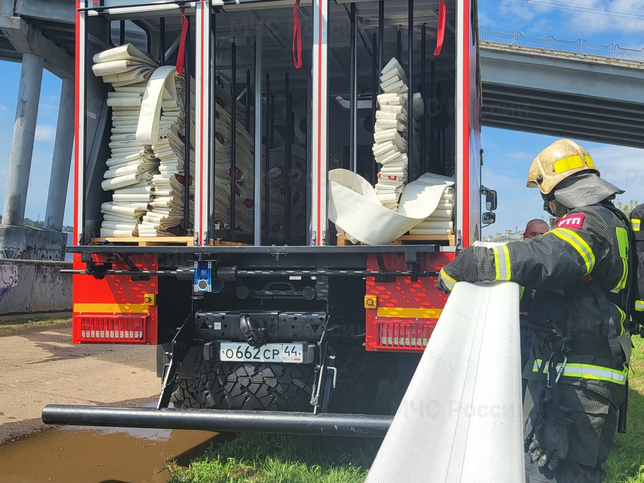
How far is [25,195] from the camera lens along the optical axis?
2358 centimetres

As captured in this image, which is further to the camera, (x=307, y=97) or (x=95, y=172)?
(x=307, y=97)

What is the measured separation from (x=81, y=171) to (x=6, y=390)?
3.44 metres

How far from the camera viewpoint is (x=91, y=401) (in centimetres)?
627

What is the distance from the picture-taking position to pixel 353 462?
14.3ft

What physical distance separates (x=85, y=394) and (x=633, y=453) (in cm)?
526

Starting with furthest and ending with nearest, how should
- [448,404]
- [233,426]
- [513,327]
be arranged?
1. [233,426]
2. [513,327]
3. [448,404]

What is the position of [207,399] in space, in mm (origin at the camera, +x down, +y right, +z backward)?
(1142, -823, -4420)

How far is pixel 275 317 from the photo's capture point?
4.26 m

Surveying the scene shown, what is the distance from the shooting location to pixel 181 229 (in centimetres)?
482

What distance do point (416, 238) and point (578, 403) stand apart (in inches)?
67.3

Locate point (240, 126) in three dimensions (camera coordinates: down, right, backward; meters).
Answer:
(-1.04, -0.73, -5.60)

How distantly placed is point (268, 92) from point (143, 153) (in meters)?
2.31

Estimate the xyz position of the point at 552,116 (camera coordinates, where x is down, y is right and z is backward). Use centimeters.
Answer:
(-595, 1101, -2943)

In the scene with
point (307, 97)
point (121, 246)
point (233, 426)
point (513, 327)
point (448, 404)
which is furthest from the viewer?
point (307, 97)

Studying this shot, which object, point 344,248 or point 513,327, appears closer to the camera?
point 513,327

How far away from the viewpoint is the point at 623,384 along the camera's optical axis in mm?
2644

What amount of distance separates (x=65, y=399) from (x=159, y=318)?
2689 mm

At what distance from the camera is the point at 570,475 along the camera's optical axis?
101 inches

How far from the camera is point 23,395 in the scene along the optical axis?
646 centimetres

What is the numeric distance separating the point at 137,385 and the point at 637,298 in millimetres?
5898

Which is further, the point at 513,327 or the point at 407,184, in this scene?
the point at 407,184

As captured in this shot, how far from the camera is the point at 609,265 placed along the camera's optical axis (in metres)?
2.63
